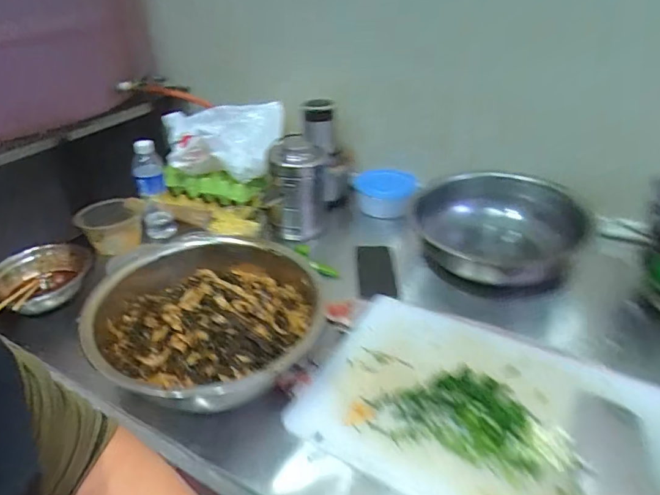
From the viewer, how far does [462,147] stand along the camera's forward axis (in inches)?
41.86

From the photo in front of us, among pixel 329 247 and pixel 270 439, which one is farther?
pixel 329 247

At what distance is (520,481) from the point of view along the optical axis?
54.2 cm

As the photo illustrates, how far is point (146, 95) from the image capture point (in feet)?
4.469

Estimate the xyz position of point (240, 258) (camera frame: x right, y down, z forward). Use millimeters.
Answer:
(-174, 21, 862)

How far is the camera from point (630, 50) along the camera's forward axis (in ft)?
3.023

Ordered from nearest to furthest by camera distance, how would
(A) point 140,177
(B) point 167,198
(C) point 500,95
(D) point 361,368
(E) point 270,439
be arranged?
(E) point 270,439 → (D) point 361,368 → (C) point 500,95 → (A) point 140,177 → (B) point 167,198

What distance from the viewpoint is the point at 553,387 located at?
667 mm

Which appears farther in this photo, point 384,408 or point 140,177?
point 140,177

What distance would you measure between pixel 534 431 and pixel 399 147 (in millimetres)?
686

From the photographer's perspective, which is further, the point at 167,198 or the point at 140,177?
the point at 167,198

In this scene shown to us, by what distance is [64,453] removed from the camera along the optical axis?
0.253 meters

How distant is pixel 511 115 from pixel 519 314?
0.407 metres

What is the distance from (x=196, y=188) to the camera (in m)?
1.172

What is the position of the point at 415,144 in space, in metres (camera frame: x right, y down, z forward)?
(0.193, -0.234, 1.056)

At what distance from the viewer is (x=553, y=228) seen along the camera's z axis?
3.191 ft

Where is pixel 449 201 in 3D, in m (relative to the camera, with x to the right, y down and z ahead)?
(0.265, -0.102, 1.041)

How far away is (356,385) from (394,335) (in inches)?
5.19

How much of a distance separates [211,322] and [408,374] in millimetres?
305

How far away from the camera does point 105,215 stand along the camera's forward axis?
3.801 ft

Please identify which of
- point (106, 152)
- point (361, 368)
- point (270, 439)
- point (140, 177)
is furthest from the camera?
point (106, 152)

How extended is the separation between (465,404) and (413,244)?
51.3cm

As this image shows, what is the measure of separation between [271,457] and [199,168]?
2.595 ft
